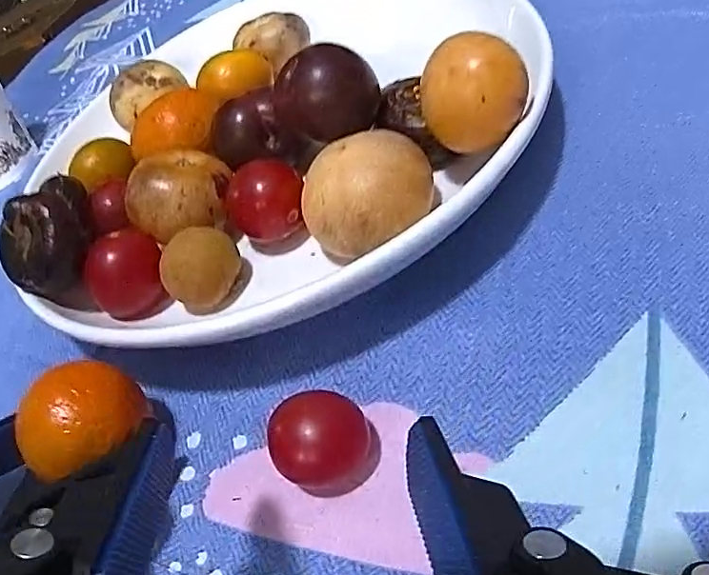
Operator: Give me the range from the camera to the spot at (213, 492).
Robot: 16.9 cm
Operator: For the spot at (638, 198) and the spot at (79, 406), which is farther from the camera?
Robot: The spot at (638, 198)
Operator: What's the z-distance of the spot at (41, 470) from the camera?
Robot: 15.6 cm
